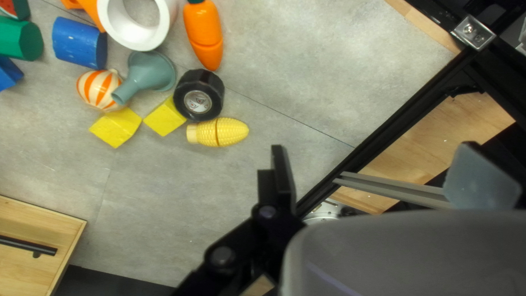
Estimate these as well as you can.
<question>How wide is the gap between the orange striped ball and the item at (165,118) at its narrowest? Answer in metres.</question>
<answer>0.031</answer>
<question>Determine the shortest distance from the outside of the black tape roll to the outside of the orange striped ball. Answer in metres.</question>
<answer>0.055</answer>
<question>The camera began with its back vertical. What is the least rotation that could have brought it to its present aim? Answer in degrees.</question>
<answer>47</answer>
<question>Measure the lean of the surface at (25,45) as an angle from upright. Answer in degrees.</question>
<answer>1</answer>
